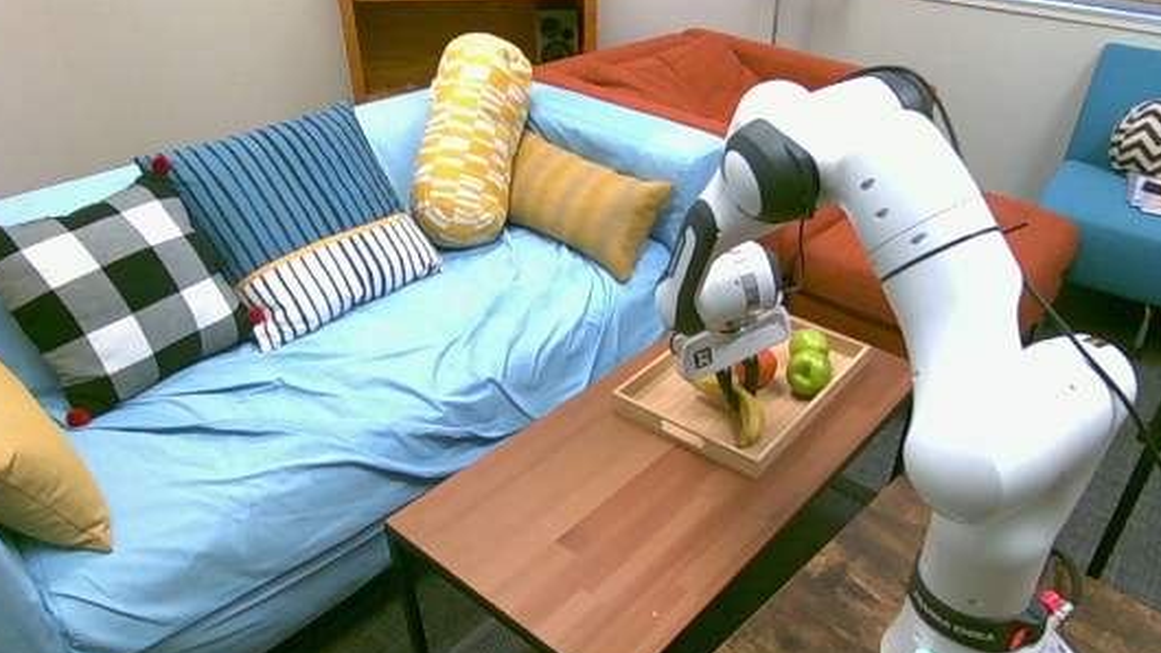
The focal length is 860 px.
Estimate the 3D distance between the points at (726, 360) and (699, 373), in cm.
4.9
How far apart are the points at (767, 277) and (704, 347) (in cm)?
19.4
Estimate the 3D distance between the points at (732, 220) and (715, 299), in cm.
16.8
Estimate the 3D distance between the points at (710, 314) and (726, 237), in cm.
16.2
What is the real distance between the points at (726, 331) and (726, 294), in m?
0.17
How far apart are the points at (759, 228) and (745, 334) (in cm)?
36.0
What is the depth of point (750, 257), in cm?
119.5
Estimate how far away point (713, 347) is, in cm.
135.2
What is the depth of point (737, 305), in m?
1.19
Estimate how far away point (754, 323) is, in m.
1.37
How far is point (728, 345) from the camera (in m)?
1.36
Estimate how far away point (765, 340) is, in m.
1.39
